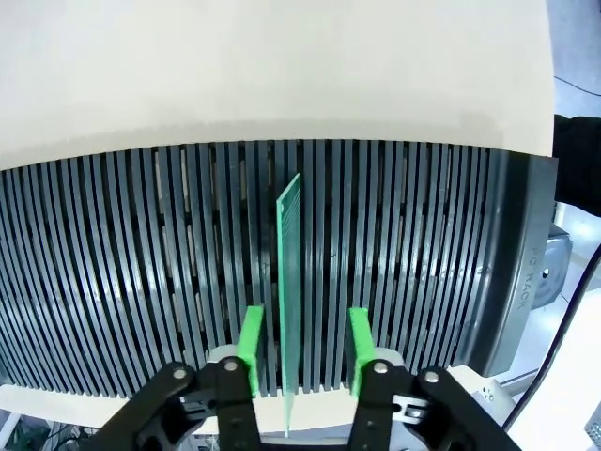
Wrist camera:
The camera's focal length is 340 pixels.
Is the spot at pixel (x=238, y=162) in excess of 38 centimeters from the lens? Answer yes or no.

no

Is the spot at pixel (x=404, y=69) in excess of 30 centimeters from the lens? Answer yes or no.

no

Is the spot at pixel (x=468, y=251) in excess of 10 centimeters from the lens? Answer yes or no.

yes

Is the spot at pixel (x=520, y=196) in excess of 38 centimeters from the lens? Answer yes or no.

no

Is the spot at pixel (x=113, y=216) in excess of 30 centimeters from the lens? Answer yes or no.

no

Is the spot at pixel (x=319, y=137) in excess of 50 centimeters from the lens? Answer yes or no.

no

